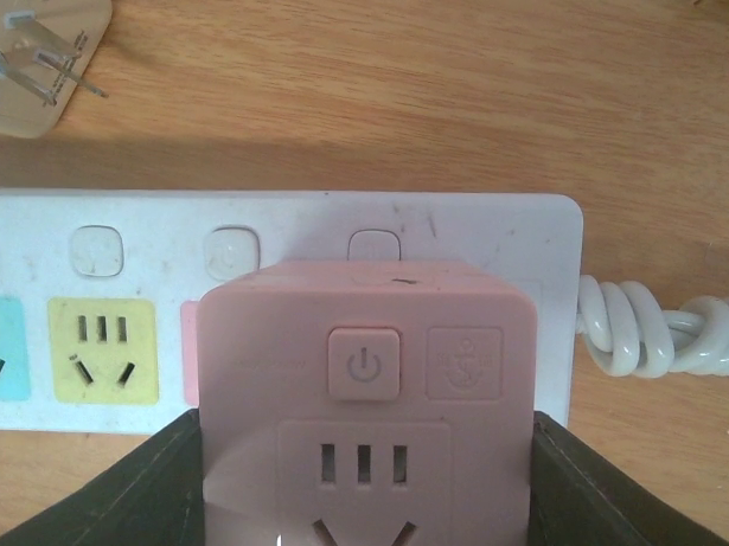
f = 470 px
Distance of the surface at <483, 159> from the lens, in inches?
6.3 inches
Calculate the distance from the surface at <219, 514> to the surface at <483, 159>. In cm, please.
13.1 centimetres
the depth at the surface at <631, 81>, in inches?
6.1 inches
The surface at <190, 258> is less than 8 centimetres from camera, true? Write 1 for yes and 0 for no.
0
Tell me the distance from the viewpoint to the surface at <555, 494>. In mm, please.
73 millimetres
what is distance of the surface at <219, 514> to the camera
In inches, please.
3.2 inches
